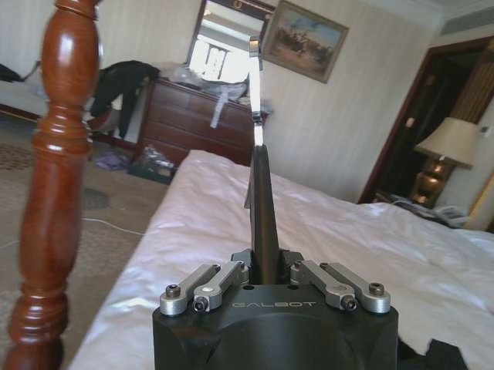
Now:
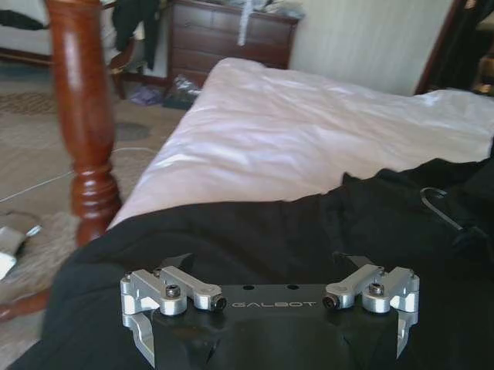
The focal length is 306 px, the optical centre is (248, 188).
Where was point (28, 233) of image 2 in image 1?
out of view
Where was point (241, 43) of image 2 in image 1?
[213, 125]
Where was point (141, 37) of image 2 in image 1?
[118, 107]
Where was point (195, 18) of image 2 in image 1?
[173, 98]
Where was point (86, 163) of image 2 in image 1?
[37, 287]
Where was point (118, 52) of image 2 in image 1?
[93, 117]
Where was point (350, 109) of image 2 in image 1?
[306, 224]
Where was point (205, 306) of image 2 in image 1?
moved
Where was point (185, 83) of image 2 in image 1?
[154, 153]
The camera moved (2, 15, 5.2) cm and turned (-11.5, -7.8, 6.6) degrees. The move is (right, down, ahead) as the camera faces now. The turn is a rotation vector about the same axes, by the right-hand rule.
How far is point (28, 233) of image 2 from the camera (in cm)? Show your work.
Match in image 1: out of view, so can't triangulate
Depth ≈ 109.2 cm
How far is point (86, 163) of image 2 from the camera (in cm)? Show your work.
Match in image 1: (37, 287)
Lens distortion: small
Corrected for the turn = (37, 287) rotated by (11.5, 7.8, -6.6) degrees = (109, 236)
Disparity in y = 236 − 163 = 73 px
Pixels from centre = 236 − 188 = 48 px
Depth = (focal length × move down − pixels from centre × move ahead) / disparity = (306 × 15 − 48 × 5.2) / 73 = (4590 − 249.6) / 73 = 4340.4 / 73 = 59.5 cm
